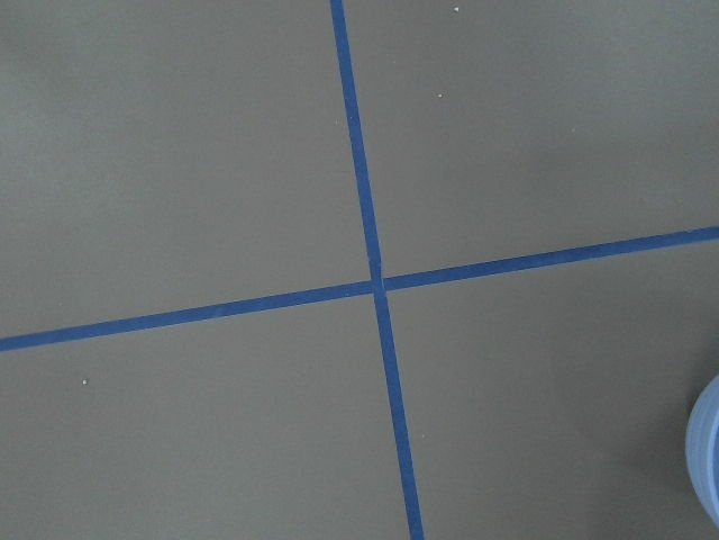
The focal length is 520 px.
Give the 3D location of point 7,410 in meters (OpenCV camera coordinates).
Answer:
(-0.273, 0.107, 0.402)

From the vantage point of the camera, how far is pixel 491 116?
0.403 m

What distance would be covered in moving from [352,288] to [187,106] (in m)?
0.196

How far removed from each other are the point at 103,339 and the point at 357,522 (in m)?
0.237

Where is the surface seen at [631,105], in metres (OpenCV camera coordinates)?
(0.208, -0.128, 0.398)

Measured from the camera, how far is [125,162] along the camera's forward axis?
1.353 ft

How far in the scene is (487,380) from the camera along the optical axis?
0.388 m

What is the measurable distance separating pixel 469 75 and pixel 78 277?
13.50 inches

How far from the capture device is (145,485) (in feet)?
1.289

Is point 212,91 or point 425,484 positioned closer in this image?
point 425,484

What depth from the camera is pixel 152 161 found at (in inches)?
16.21

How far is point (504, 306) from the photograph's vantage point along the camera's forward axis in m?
0.391

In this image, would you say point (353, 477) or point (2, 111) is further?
point (2, 111)

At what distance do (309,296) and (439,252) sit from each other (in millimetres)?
105

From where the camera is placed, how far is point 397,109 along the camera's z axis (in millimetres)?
406

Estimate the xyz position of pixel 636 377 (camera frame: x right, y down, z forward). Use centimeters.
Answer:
(20.4, 7.7, 38.3)

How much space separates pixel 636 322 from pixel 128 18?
463 mm

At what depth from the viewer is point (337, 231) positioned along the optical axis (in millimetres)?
401

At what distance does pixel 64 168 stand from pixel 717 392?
0.508m

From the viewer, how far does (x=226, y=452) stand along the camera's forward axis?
392 millimetres
